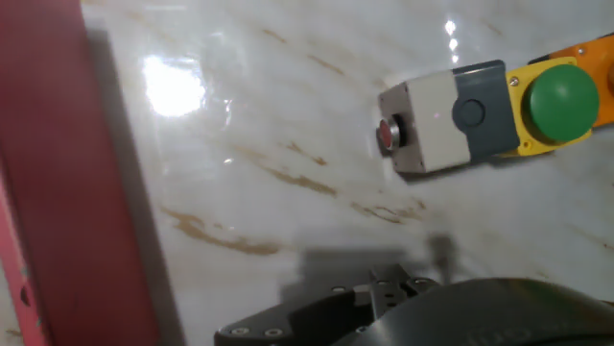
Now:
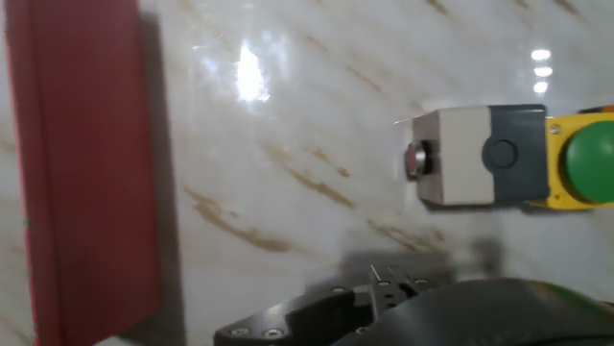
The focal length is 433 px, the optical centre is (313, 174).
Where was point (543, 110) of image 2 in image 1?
[502, 64]
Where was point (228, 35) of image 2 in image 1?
[179, 41]
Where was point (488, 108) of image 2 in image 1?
[451, 71]
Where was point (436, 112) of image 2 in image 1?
[405, 84]
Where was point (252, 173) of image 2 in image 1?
[229, 178]
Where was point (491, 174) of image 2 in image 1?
[464, 134]
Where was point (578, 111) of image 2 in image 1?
[529, 62]
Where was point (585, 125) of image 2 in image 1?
[540, 73]
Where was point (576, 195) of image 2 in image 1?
[542, 139]
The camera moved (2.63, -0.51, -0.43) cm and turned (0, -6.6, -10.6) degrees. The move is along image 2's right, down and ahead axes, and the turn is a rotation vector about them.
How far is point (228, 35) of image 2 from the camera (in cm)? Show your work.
In image 1: (179, 41)
Lens distortion: small
Without the rotation = (179, 41) rotated by (0, 6.6, 10.6) degrees = (257, 27)
Disparity in x = 257 - 228 = 29 px
Pixels from centre = 257 - 313 = -56 px
Depth = (focal length * move right - pixels from centre * move ahead) / disparity = (433 * 2.63 - (-56) * (-0.43)) / 29 = (1138.79 - 24.08) / 29 = 1114.71 / 29 = 38.4 cm
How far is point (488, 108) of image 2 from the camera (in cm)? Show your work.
In image 1: (451, 71)
Lens distortion: small
Without the rotation = (451, 71) rotated by (0, 6.6, 10.6) degrees = (526, 99)
Disparity in x = 526 - 488 = 38 px
Pixels from centre = 526 - 313 = 213 px
Depth = (focal length * move right - pixels from centre * move ahead) / disparity = (433 * 2.63 - 213 * (-0.43)) / 38 = (1138.79 - (-91.59)) / 38 = 1230.38 / 38 = 32.4 cm
